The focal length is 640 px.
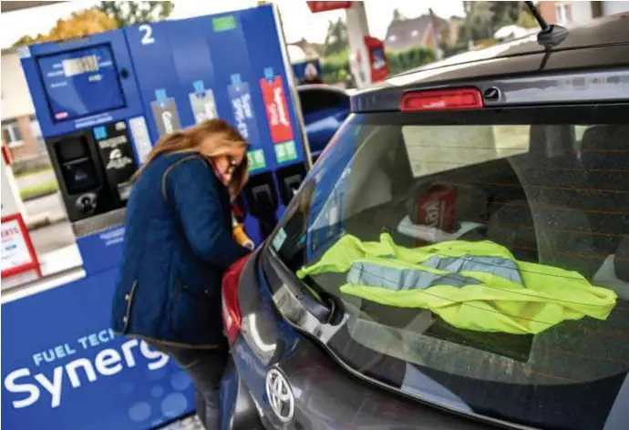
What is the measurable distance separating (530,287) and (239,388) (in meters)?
0.88

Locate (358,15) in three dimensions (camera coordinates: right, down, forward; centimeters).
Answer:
(45, -205, 654)

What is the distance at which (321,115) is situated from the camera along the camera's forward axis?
520 cm

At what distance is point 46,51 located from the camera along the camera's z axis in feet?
10.0

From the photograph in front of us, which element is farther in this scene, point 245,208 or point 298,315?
point 245,208

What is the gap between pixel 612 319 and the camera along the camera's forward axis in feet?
3.47

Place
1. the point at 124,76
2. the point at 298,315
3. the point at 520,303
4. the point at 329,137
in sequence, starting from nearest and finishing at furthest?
the point at 520,303 → the point at 298,315 → the point at 124,76 → the point at 329,137

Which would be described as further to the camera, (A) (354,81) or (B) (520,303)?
(A) (354,81)

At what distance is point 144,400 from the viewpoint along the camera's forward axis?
3.54m

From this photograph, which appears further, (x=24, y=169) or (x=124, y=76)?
(x=24, y=169)

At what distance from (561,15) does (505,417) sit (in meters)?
6.29

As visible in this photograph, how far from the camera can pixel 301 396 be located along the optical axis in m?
1.28

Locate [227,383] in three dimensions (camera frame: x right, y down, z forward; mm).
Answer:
(-265, 511, 1937)

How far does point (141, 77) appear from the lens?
3244mm

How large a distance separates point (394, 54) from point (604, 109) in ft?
22.2

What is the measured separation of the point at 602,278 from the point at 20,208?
324 centimetres

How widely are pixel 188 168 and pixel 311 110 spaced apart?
2.61m

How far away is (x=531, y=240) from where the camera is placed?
1.30m

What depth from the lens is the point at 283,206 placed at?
142 inches

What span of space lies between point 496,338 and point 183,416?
112 inches

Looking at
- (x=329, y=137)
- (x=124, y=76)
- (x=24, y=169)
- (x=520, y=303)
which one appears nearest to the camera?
(x=520, y=303)

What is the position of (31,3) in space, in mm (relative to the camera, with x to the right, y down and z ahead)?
(-1573, -1178, 3541)

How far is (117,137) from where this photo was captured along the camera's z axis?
326 cm
